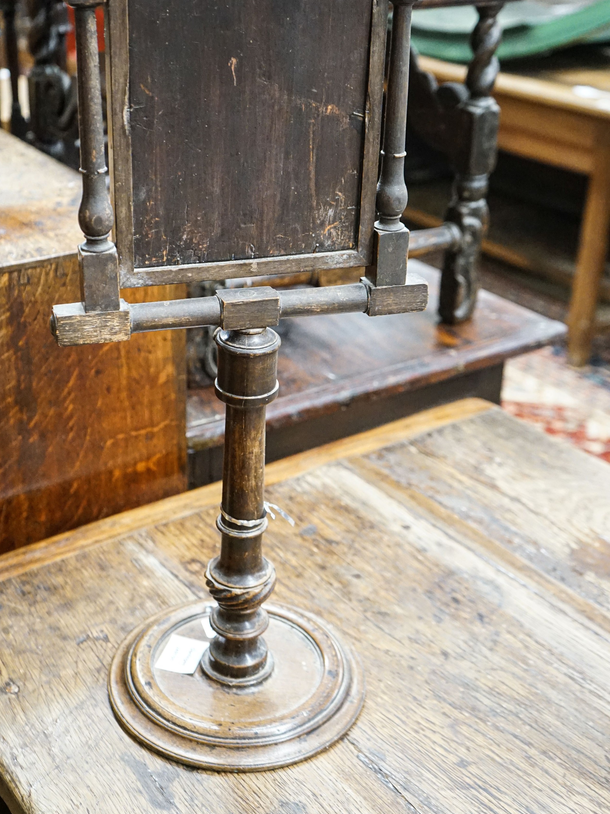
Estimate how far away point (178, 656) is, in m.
1.11
